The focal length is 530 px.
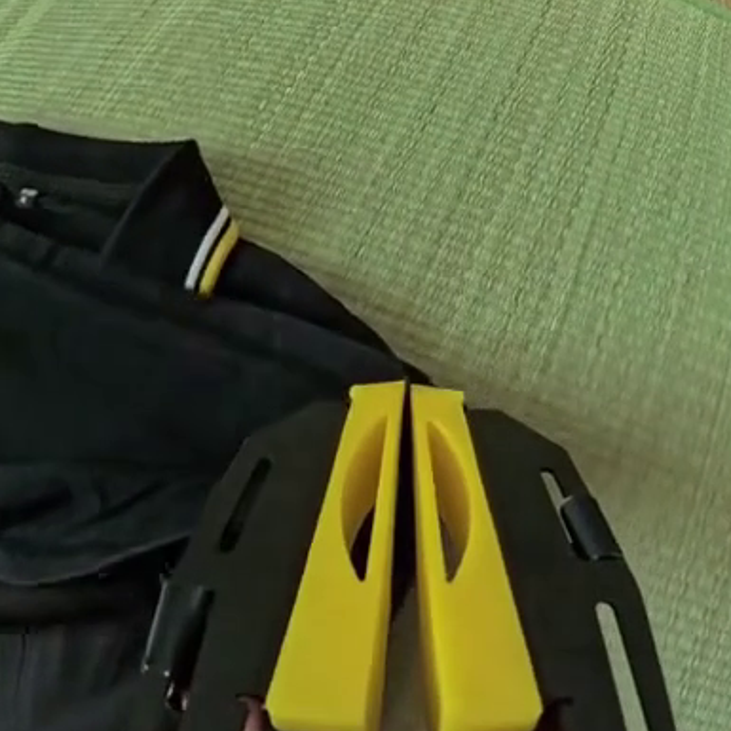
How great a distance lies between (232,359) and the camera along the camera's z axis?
0.820 ft

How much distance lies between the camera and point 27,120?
34.4cm

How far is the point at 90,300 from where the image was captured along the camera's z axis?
0.263 metres

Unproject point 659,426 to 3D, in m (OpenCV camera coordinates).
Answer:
(0.144, 0.028, 0.234)

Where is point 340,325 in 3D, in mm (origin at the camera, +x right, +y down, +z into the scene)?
(-12, -19, 250)

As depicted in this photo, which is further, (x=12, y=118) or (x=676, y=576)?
(x=12, y=118)

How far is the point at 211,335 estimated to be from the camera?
10.06 inches

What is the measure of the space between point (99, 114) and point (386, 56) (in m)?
0.202

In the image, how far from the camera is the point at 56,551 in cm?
23.4

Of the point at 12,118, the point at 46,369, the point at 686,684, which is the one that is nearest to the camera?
the point at 686,684

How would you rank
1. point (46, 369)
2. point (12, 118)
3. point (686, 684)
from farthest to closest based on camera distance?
1. point (12, 118)
2. point (46, 369)
3. point (686, 684)

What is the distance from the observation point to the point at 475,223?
27.7 centimetres

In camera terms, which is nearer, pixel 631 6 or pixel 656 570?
pixel 656 570

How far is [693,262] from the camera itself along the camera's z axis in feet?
0.838

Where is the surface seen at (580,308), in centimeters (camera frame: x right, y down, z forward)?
(10.9, -3.0, 25.6)

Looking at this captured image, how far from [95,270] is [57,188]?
0.090 meters

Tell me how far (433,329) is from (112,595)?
0.672 ft

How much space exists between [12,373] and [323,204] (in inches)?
7.76

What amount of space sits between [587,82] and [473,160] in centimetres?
10.3

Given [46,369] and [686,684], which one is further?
[46,369]

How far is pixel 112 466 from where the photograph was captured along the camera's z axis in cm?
24.1

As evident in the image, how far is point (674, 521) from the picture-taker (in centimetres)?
22.0

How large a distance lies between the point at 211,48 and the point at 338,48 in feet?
0.303
